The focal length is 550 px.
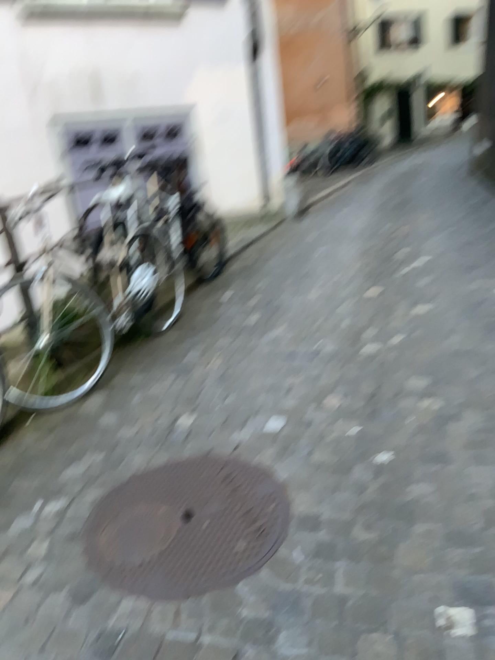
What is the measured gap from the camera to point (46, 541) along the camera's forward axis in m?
1.93

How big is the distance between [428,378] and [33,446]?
1.93 meters

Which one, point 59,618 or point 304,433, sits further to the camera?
point 304,433

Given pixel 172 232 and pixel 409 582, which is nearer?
pixel 409 582

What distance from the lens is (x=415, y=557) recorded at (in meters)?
1.66

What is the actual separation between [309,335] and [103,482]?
1681mm

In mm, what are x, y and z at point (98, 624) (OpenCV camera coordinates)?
(-421, 854, 1556)

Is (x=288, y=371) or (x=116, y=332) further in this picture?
(x=116, y=332)

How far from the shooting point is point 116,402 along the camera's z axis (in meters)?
2.93

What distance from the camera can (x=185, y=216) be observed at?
4668 millimetres

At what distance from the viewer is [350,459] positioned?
7.15 feet

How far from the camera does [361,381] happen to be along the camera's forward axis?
2.80m

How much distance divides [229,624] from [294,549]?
0.33 meters

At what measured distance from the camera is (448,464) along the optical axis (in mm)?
2074

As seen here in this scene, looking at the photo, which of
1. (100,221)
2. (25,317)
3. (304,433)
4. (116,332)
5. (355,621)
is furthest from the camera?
(100,221)

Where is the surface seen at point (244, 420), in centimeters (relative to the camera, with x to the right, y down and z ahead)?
(-1, 46, 257)

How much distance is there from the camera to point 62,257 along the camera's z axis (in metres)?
3.09

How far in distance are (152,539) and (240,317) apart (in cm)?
223

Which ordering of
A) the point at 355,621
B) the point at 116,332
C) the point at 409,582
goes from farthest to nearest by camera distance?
the point at 116,332
the point at 409,582
the point at 355,621

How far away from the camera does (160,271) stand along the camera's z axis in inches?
147

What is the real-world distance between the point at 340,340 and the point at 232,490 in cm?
148

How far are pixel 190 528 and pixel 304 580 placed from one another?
0.47 m

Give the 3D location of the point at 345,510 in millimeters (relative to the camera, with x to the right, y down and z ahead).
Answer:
(343, 650, 1900)
